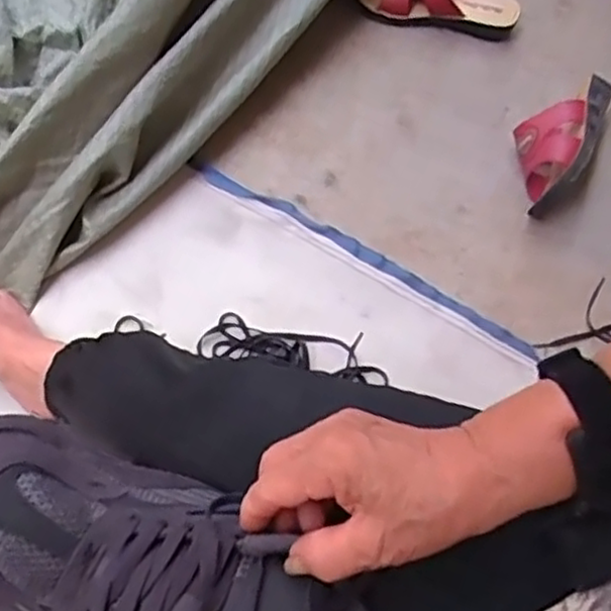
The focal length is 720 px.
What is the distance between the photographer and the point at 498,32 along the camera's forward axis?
104.5 cm

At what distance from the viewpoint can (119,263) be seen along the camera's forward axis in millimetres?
855

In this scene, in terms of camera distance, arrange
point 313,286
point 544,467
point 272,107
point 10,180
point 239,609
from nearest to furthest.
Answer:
point 544,467 < point 239,609 < point 10,180 < point 313,286 < point 272,107

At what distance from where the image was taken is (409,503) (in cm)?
32.6

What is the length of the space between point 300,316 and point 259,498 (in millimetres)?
508

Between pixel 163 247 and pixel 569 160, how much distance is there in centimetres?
51.2

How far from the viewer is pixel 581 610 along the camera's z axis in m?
0.349

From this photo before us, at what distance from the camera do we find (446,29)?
3.473 ft

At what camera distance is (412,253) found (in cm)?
91.2

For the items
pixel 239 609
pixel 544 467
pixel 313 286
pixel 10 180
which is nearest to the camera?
pixel 544 467

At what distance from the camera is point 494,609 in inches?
15.01

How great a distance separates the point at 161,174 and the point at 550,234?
499mm

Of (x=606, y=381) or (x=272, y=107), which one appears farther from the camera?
(x=272, y=107)

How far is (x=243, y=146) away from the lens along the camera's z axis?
37.00 inches

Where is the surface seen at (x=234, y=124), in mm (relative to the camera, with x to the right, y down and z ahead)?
(-95, -242, 947)

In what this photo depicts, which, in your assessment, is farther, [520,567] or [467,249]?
[467,249]

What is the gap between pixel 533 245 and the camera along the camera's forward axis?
921 millimetres

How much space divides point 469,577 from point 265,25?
0.754 metres

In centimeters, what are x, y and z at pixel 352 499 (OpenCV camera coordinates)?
(2.1, 8.7, 33.3)

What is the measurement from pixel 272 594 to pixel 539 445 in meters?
0.149

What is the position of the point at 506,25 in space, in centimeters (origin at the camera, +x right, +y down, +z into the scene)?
(28.9, -40.4, 103.4)

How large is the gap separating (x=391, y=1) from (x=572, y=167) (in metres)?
0.374

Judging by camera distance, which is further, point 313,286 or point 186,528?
point 313,286
